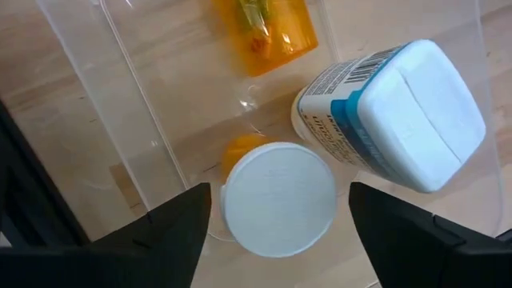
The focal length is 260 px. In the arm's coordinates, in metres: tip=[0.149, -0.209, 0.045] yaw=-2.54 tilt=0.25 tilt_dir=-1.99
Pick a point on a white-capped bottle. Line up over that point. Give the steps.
White-capped bottle: at (278, 196)
Going straight down, the gripper lands at: (282, 191)
Offset right in the picture ≈ -0.003 m
Offset up in the picture ≈ -0.001 m
Picture right, in the arm's axes = (cos(yaw), sin(yaw)) = (cos(-2.54), sin(-2.54)) = (-0.824, -0.566)
Picture up, in the arm's axes = (-sin(yaw), cos(yaw)) = (0.566, -0.824)
Move = offset right * picture right + offset up * picture up = -0.003 * (-0.824, -0.566) + (-0.001) * (0.566, -0.824) = (0.002, 0.003) m
Target = tip + move = (0.149, -0.209) + (0.002, 0.003) = (0.151, -0.206) m
Length of the move = sqrt(0.002^2 + 0.003^2) = 0.004 m
Lined up to begin with (within 0.02 m)? 0.004 < 0.02, so yes
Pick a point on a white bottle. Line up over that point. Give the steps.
White bottle: at (396, 112)
Going straight down, the gripper lands at: (282, 191)
Offset right in the picture ≈ 0.032 m
Offset up in the picture ≈ 0.035 m
Picture right, in the arm's axes = (cos(yaw), sin(yaw)) = (cos(-2.54), sin(-2.54)) = (-0.824, -0.566)
Picture up, in the arm's axes = (-sin(yaw), cos(yaw)) = (0.566, -0.824)
Move = offset right * picture right + offset up * picture up = 0.032 * (-0.824, -0.566) + 0.035 * (0.566, -0.824) = (-0.007, -0.047) m
Target = tip + move = (0.149, -0.209) + (-0.007, -0.047) = (0.142, -0.256) m
Length of the move = sqrt((-0.007)^2 + (-0.047)^2) = 0.048 m
Lined up to begin with (within 0.02 m)? 0.048 >= 0.02, so no
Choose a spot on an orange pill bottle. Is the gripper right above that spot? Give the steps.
Orange pill bottle: at (268, 29)
Going straight down, the gripper lands at: (282, 191)
Offset right in the picture ≈ 0.002 m
Offset up in the picture ≈ 0.070 m
Picture right, in the arm's axes = (cos(yaw), sin(yaw)) = (cos(-2.54), sin(-2.54)) = (-0.824, -0.566)
Picture up, in the arm's axes = (-sin(yaw), cos(yaw)) = (0.566, -0.824)
Move = offset right * picture right + offset up * picture up = 0.002 * (-0.824, -0.566) + 0.070 * (0.566, -0.824) = (0.038, -0.059) m
Target = tip + move = (0.149, -0.209) + (0.038, -0.059) = (0.187, -0.268) m
Length of the move = sqrt(0.038^2 + (-0.059)^2) = 0.070 m
Lined up (within 0.02 m)? 0.070 >= 0.02, so no
